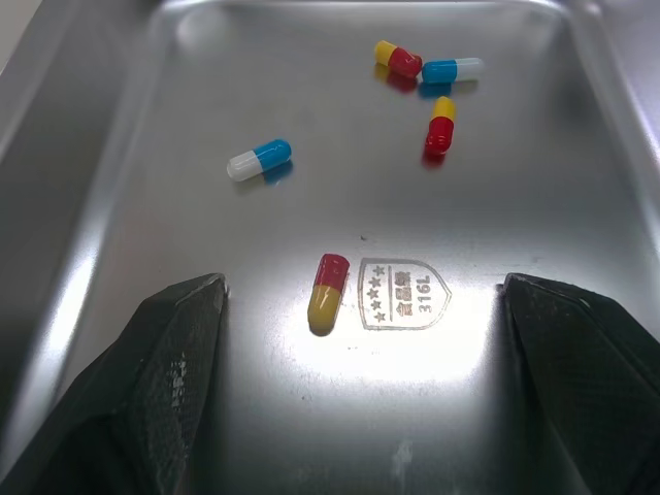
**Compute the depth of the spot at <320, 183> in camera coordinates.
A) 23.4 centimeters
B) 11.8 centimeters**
B

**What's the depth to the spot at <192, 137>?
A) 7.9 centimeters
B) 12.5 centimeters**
B

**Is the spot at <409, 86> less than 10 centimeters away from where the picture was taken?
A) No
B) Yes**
A

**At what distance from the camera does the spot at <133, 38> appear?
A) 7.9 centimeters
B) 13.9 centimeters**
B

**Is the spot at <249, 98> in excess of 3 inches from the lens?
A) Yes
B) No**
A

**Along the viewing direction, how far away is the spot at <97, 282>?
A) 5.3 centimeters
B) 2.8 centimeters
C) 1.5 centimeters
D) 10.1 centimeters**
D

